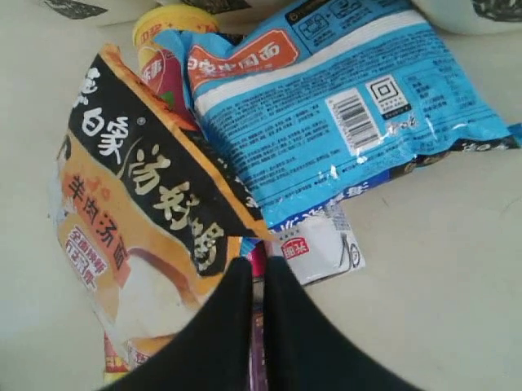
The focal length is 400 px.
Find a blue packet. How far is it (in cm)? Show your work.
Location: (345, 93)
Edges: (206, 136), (444, 46)
Span in the image = √((444 − 206)² + (136 − 46)²) = 254 px
True span ≈ 13.8 cm
Distance from the camera = focal length × true span ÷ span in the image = 400 × 13.8 ÷ 254 = 21.7 cm
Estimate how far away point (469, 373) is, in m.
0.216
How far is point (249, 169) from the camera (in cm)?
21.1
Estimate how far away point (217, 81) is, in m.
0.232
